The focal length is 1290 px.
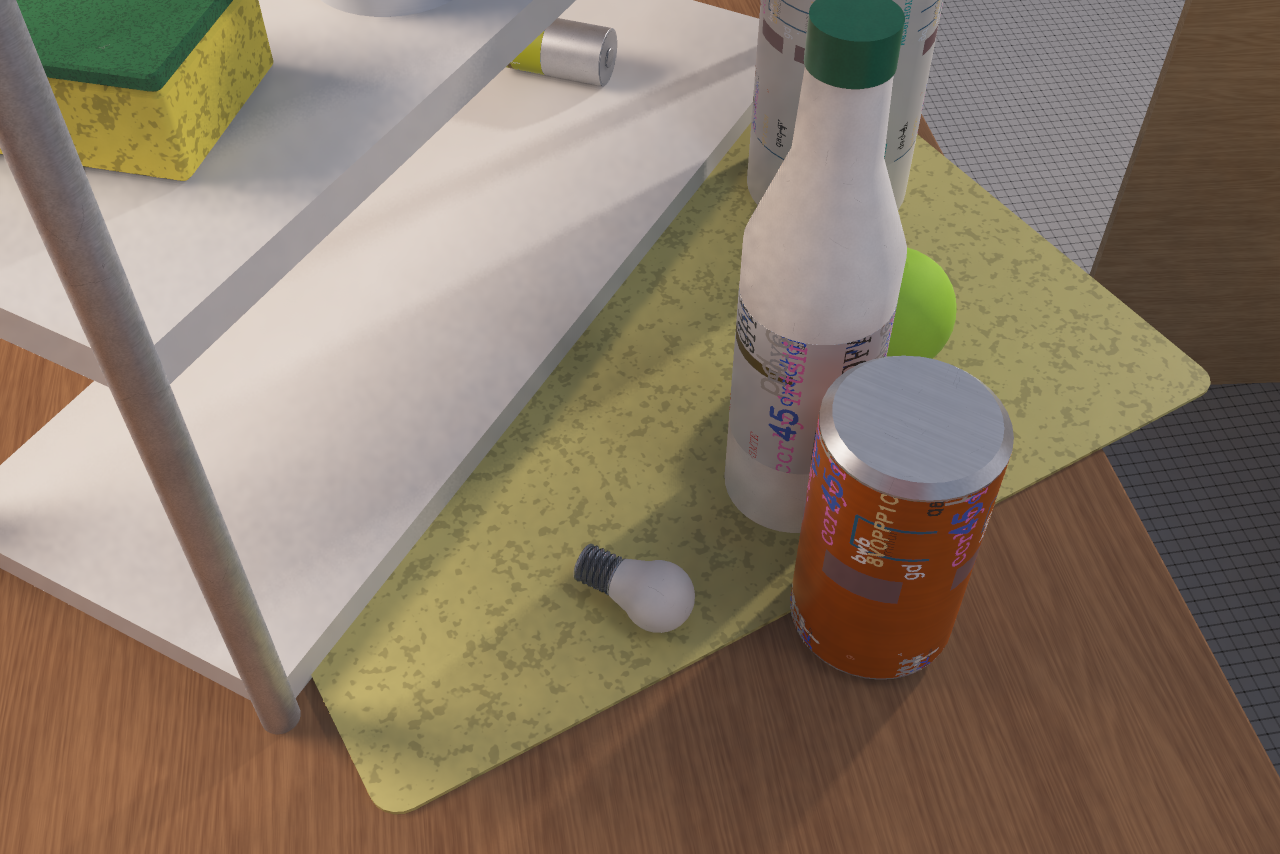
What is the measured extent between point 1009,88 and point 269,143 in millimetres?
2122

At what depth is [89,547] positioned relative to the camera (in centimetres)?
53.5

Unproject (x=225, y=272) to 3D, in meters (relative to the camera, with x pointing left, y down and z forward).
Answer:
(0.122, -0.045, 0.379)

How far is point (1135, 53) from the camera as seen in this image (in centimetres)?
239.6

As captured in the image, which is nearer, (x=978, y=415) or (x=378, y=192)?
(x=978, y=415)

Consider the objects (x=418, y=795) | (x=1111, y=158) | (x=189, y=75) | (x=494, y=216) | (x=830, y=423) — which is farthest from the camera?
(x=1111, y=158)

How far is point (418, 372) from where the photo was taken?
1.974ft

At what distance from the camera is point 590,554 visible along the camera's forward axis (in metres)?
0.52

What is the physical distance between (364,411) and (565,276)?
0.415ft

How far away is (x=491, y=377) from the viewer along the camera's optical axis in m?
0.60

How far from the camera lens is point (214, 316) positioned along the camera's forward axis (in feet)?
1.24

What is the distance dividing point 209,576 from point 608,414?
23.0 centimetres

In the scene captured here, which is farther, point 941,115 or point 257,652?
point 941,115

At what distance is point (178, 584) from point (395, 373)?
0.14m

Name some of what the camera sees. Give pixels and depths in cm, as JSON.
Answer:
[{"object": "bottle", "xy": [816, 260], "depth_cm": 44.8}, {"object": "bulb", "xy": [639, 587], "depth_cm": 50.8}]

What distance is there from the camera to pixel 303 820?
474 mm

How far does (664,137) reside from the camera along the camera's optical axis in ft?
2.37

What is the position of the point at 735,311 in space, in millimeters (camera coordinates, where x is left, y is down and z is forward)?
(-48, -58, 649)
